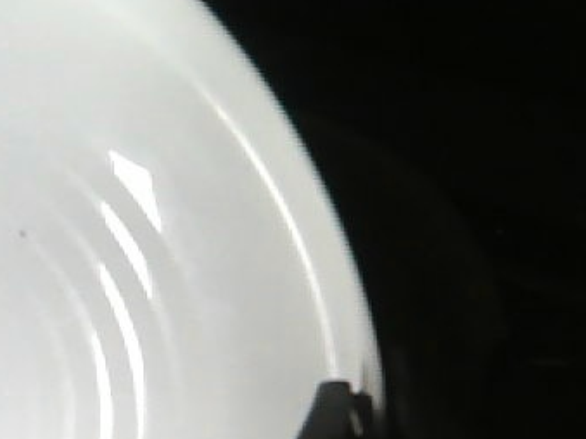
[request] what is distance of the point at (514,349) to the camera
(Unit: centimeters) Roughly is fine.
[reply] 17 centimeters
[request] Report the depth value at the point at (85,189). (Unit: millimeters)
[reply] 139 millimeters
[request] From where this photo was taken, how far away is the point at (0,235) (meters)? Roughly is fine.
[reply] 0.14 meters
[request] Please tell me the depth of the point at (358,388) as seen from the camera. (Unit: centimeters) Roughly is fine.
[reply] 11 centimeters
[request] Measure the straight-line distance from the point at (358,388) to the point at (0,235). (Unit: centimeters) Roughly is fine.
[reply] 7 centimeters
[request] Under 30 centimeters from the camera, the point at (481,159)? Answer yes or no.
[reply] yes
